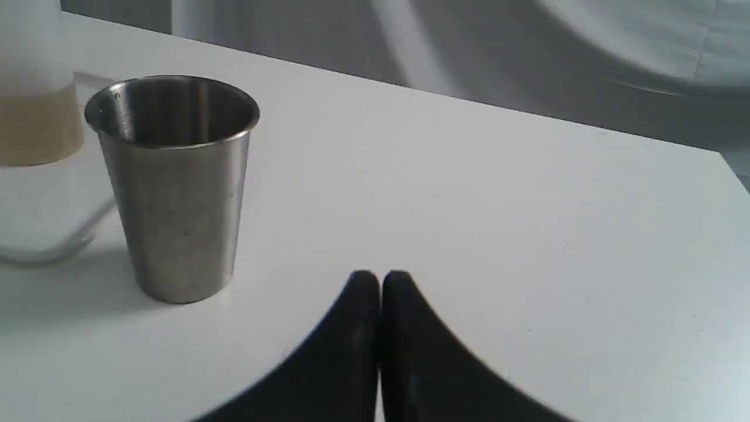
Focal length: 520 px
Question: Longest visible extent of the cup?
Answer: about 137 mm

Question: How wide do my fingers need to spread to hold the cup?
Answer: about 73 mm

